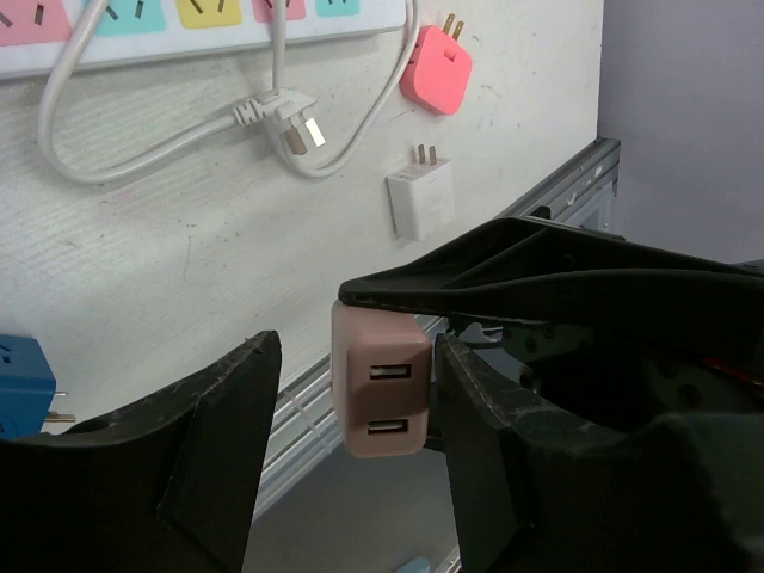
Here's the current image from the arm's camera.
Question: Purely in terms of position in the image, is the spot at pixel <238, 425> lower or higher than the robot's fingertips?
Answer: lower

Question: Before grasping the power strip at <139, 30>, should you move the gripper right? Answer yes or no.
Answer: no

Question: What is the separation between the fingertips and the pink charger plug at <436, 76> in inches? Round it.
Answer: 12 inches

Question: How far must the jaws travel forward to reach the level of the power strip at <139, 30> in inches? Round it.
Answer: 6 inches

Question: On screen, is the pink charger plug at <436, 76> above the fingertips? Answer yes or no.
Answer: yes

